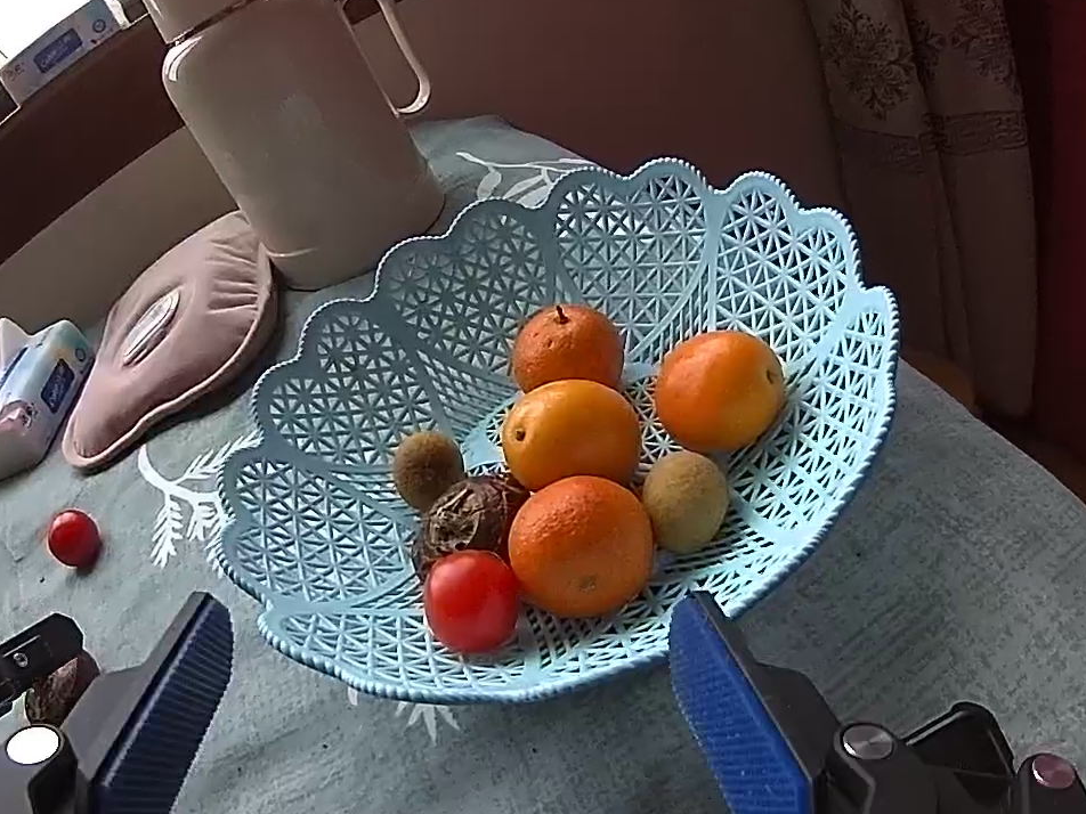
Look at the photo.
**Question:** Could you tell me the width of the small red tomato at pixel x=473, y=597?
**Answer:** About 2.4 cm

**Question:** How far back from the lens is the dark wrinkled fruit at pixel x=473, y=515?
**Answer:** About 20.4 cm

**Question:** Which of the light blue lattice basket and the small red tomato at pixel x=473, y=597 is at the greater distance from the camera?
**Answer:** The light blue lattice basket

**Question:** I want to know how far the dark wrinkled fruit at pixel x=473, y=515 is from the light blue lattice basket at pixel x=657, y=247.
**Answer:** About 13.3 cm

